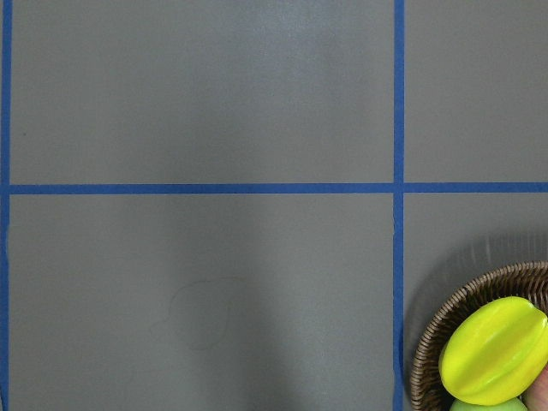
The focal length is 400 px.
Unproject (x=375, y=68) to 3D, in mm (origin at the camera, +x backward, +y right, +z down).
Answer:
(-392, 101, -135)

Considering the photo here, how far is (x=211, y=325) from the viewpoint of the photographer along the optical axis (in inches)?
15.77

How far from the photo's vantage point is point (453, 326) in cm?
37.6

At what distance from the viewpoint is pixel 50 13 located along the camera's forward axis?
1.326ft

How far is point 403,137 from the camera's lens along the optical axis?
392mm

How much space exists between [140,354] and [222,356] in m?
0.084

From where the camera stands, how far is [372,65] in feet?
1.288

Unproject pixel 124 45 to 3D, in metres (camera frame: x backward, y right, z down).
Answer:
(-0.402, -0.152, -0.161)

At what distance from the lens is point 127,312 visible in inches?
15.88

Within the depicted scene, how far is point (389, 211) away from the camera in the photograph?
393 mm

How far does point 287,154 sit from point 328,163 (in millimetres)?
42

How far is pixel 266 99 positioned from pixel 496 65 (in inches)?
9.00

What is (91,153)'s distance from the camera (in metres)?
0.403

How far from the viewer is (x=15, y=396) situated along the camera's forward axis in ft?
1.338

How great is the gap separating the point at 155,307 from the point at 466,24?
0.421 m

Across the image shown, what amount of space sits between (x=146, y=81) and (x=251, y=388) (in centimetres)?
32.8

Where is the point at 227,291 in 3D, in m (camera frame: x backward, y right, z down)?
(-0.400, -0.047, 0.088)

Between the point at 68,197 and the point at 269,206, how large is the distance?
206 millimetres
